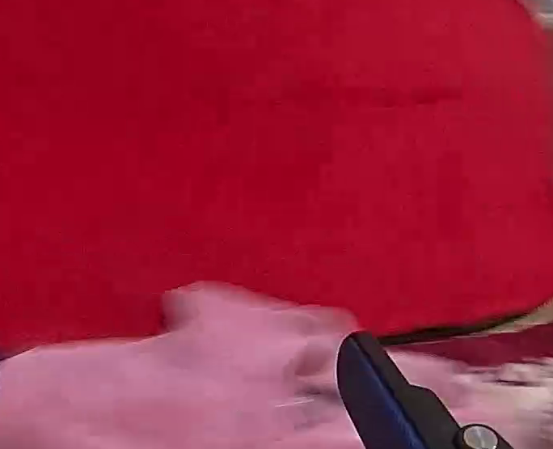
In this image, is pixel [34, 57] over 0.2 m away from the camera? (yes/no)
yes
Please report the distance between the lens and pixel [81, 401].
0.281 m
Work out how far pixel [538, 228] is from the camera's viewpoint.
0.646 m
